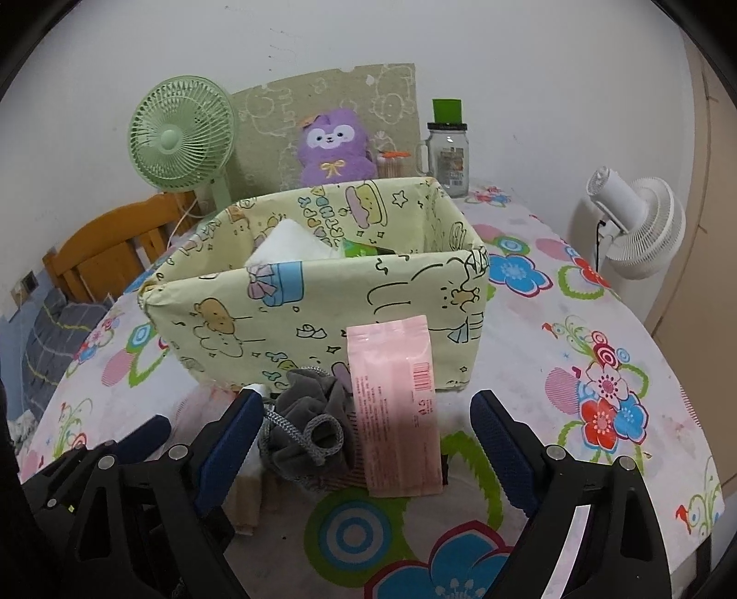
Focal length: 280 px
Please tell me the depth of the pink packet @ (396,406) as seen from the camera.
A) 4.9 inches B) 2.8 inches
A
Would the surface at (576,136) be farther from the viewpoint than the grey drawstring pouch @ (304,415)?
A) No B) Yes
B
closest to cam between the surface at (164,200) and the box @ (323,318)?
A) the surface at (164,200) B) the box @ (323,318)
B
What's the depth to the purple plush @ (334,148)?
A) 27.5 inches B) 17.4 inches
B
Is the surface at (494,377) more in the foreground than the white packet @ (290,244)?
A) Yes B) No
A
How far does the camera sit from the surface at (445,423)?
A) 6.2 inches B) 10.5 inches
A
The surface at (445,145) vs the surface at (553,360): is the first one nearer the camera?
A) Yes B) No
B
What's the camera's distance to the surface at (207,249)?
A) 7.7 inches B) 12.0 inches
A
